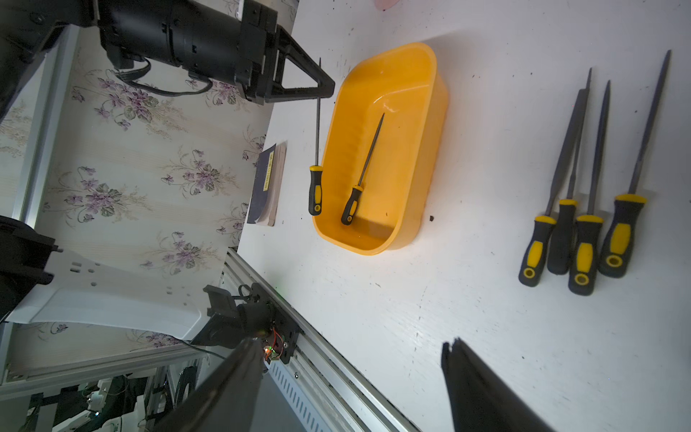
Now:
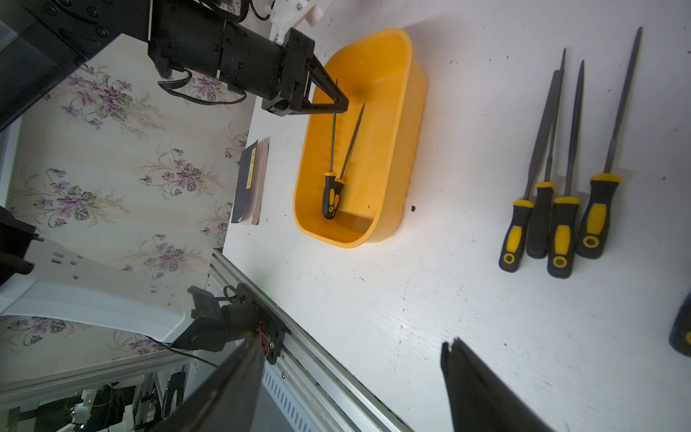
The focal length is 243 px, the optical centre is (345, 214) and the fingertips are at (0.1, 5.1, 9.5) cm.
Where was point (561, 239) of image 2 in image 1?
[583, 257]
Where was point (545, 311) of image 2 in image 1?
[565, 326]
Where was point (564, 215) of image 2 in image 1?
[586, 233]
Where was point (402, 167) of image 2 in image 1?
[422, 177]
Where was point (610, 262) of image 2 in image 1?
[633, 281]
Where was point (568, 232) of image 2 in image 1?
[590, 250]
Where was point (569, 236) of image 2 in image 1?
[591, 254]
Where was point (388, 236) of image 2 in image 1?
[406, 245]
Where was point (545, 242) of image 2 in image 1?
[566, 259]
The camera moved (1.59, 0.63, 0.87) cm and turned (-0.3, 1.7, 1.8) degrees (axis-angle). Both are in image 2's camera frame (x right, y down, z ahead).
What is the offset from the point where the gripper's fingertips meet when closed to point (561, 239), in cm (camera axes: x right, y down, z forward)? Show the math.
Same point in image 1: (583, 257)
Lens distortion: small
Without the rotation = (583, 257) rotated by (0.3, -1.7, -1.8) degrees = (570, 247)
Parallax in x = 570 − 561 = 9 px, too small to triangulate
Depth by eye ≈ 19.3 cm
Right of the camera = (x − centre x) × depth / focal length = (561 − 345) × 19.3 / 243 = 17.2 cm
Down from the camera = (y − centre y) × depth / focal length = (239 − 214) × 19.3 / 243 = 2.0 cm
From the fingertips = (right, down, depth) − fingertips = (17.2, 2.0, 19.3) − (0.1, 5.1, 9.5) = (17.1, -3.1, 9.8) cm
Would closing now pinch that exact spot? no
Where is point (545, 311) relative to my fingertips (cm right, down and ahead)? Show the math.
Same point in image 1: (565, 326)
Lens distortion: small
Without the rotation = (565, 326) rotated by (0.3, -1.7, -1.8) degrees = (555, 315)
Parallax in x = 555 − 545 = 10 px
Pixels from centre = 555 − 345 = 210 px
Depth = (focal length × move right − pixels from centre × move ahead) / parallax = (243 × 1.59 − 210 × 0.87) / 10 = (386.37 − 182.7) / 10 = 203.67 / 10 = 20.4 cm
Right of the camera ≈ 16.9 cm
Down from the camera ≈ 7.5 cm
From the fingertips = (right, down, depth) − fingertips = (16.9, 7.5, 20.4) − (0.1, 5.1, 9.5) = (16.8, 2.4, 10.9) cm
Would closing now pinch that exact spot? no
